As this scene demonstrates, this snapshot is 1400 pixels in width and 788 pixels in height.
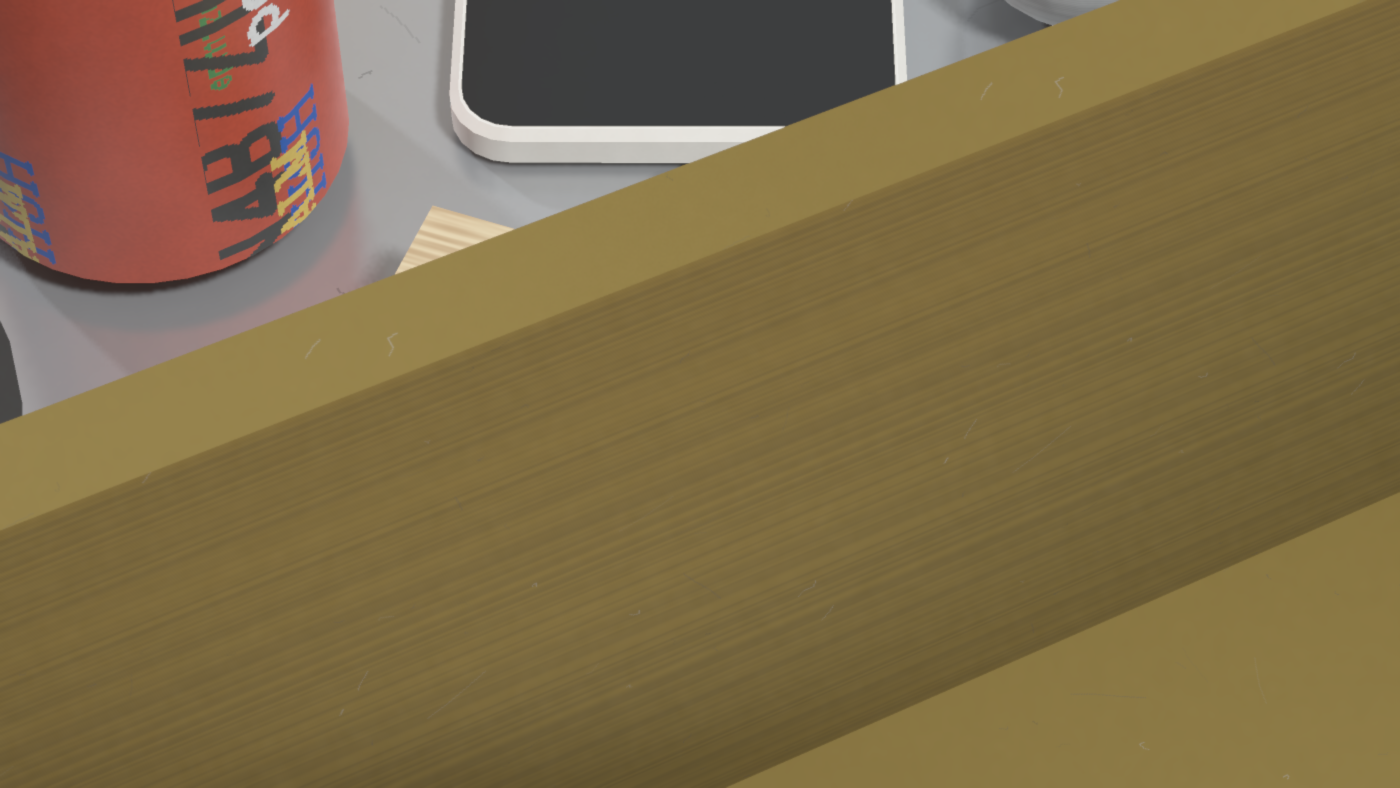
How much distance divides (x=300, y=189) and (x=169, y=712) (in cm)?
14.7

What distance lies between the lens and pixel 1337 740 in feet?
1.495

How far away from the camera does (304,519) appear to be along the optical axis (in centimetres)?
35.8

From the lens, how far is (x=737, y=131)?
20.40 inches

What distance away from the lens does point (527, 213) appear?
0.518m

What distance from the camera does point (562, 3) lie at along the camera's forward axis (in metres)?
0.535

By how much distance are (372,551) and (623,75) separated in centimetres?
17.2

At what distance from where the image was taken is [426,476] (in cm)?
36.3

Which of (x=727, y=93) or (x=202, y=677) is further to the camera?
(x=727, y=93)

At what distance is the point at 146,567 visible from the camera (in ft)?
1.153

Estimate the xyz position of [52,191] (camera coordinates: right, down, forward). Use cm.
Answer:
(-9.7, -3.0, 48.7)

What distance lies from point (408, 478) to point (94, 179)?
0.140 metres

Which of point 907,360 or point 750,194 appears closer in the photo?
point 750,194

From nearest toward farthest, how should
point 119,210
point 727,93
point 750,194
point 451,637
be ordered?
point 750,194
point 451,637
point 119,210
point 727,93

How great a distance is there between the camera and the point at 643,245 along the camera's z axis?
1.175ft

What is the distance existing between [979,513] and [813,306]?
0.210 ft

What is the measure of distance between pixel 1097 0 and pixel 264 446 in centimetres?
21.7

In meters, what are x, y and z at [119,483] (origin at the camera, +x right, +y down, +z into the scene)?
(-0.060, 0.009, 0.339)

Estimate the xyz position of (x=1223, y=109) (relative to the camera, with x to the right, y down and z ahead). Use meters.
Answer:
(0.062, -0.033, 0.383)

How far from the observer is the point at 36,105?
0.471m

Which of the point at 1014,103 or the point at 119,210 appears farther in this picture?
the point at 119,210

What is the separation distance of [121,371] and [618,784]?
0.114 m

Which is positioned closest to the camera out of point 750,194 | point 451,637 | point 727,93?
point 750,194
